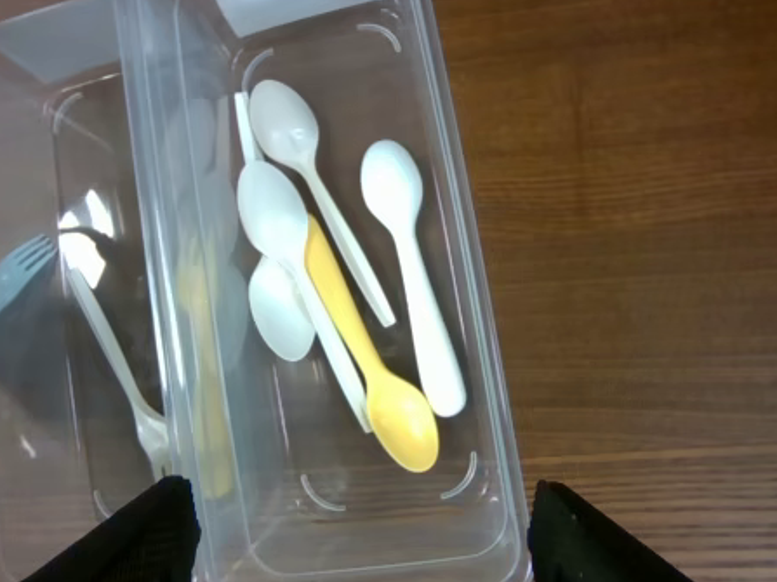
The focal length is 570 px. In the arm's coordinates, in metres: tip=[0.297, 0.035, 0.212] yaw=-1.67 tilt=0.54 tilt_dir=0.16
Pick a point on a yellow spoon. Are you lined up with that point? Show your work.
Yellow spoon: at (398, 412)
Going straight down, the gripper lands at: (422, 402)
Gap right in the picture ≈ -0.013 m
Gap up in the picture ≈ -0.005 m
Picture right, in the arm's axes = (cos(yaw), sin(yaw)) = (cos(-1.67), sin(-1.67)) = (-0.099, -0.995)
Picture up, in the arm's axes = (-sin(yaw), cos(yaw)) = (0.995, -0.099)
Move = gap right × picture right + gap up × picture up = -0.013 × (-0.099, -0.995) + (-0.005) × (0.995, -0.099) = (-0.004, 0.013) m
Goal = tip + move = (0.297, 0.035) + (-0.004, 0.013) = (0.293, 0.048) m
Distance to move = √((-0.004)² + 0.013²) = 0.014 m
Lined up (within 0.02 m)? 0.014 < 0.02, so yes
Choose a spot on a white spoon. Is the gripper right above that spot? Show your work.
White spoon: at (391, 178)
Going straight down, the gripper lands at: (422, 402)
Gap right in the picture ≈ -0.016 m
Gap up in the picture ≈ 0.122 m
Picture right, in the arm's axes = (cos(yaw), sin(yaw)) = (cos(-1.67), sin(-1.67)) = (-0.099, -0.995)
Picture up, in the arm's axes = (-sin(yaw), cos(yaw)) = (0.995, -0.099)
Move = gap right × picture right + gap up × picture up = -0.016 × (-0.099, -0.995) + 0.122 × (0.995, -0.099) = (0.123, 0.004) m
Goal = tip + move = (0.297, 0.035) + (0.123, 0.004) = (0.420, 0.039) m
Distance to move = √(0.123² + 0.004²) = 0.123 m
Lined up (within 0.02 m)? 0.123 ≥ 0.02, so no
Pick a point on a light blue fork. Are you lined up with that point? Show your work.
Light blue fork: at (28, 259)
Going straight down, the gripper lands at: (422, 402)
Gap right in the picture ≈ -0.255 m
Gap up in the picture ≈ 0.085 m
Picture right, in the arm's axes = (cos(yaw), sin(yaw)) = (cos(-1.67), sin(-1.67)) = (-0.099, -0.995)
Picture up, in the arm's axes = (-sin(yaw), cos(yaw)) = (0.995, -0.099)
Move = gap right × picture right + gap up × picture up = -0.255 × (-0.099, -0.995) + 0.085 × (0.995, -0.099) = (0.110, 0.245) m
Goal = tip + move = (0.297, 0.035) + (0.110, 0.245) = (0.407, 0.280) m
Distance to move = √(0.110² + 0.245²) = 0.269 m
Lined up (within 0.02 m)? 0.269 ≥ 0.02, so no
